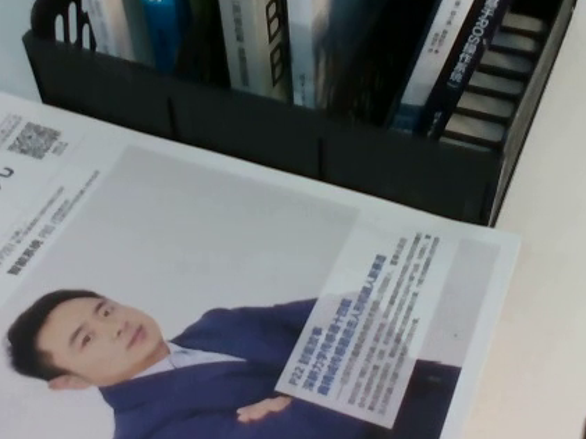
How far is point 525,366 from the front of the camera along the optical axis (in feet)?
1.343

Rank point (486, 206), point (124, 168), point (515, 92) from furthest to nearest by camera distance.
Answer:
point (515, 92) → point (124, 168) → point (486, 206)

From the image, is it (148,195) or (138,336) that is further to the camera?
(148,195)

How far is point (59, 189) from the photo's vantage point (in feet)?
1.421

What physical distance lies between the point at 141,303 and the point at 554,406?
0.651 ft

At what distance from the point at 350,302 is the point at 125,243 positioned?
11.3cm

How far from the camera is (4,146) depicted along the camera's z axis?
0.454 m

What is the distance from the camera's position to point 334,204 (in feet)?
1.379

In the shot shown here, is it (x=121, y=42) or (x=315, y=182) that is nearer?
(x=315, y=182)

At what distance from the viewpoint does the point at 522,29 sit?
1.949 ft

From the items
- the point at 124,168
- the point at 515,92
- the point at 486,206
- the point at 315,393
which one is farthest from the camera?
the point at 515,92

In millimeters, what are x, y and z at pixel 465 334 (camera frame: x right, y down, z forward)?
(76, 50, 367)

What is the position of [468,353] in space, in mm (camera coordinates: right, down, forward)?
(75, 58, 360)

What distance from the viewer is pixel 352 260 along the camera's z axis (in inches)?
15.61

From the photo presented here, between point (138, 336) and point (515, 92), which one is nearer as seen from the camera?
point (138, 336)

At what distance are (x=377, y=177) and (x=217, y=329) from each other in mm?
109

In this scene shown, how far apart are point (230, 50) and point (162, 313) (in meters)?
0.153

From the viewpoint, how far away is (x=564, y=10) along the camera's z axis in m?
0.466

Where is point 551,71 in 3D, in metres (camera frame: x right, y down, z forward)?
(0.171, -0.098, 0.560)

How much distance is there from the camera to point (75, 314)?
380 mm

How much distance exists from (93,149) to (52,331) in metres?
0.116

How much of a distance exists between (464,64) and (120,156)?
0.183 m

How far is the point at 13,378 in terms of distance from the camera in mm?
357
